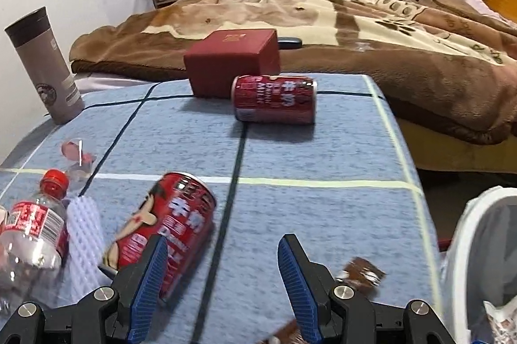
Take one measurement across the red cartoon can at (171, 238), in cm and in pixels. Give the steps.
Actual size ≈ 4.7 cm
Edge pixels: (135, 213), (196, 255)
Apparent size = √((196 − 135)² + (255 − 213)²) = 74 px
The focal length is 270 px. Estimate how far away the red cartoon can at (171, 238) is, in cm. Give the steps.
Distance from the camera = focal length × actual size / apparent size = 270 × 4.7 / 74 = 17.1 cm
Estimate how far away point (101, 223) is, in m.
0.206
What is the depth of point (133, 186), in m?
0.252
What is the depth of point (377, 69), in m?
0.438
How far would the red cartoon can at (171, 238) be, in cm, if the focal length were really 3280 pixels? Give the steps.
Distance from the camera = focal length × actual size / apparent size = 3280 × 4.7 / 74 = 208.3 cm
